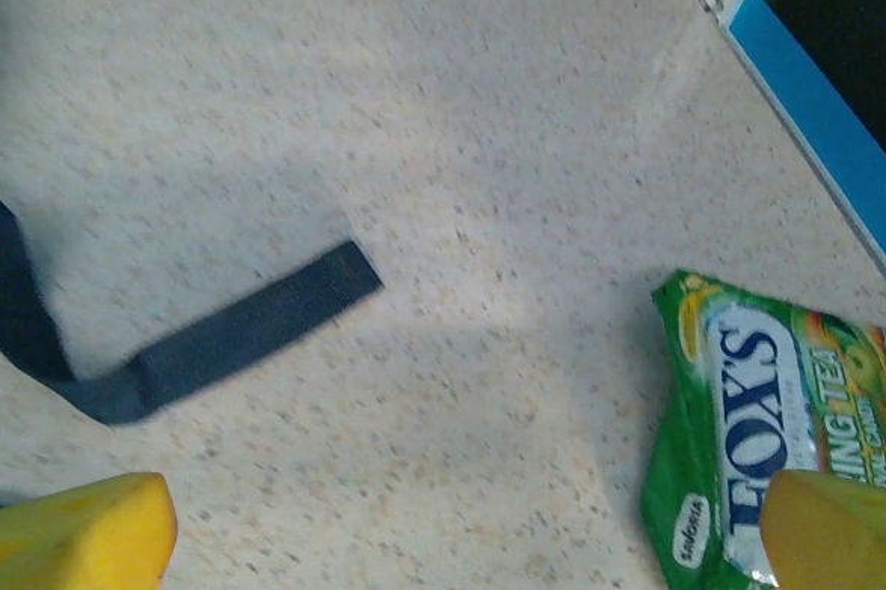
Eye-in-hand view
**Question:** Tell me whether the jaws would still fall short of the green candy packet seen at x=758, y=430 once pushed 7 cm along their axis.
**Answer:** Yes.

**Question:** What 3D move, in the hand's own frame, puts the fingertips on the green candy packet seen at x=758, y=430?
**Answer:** Right 10.2 cm, then down 6.3 cm, then forward 9.3 cm.

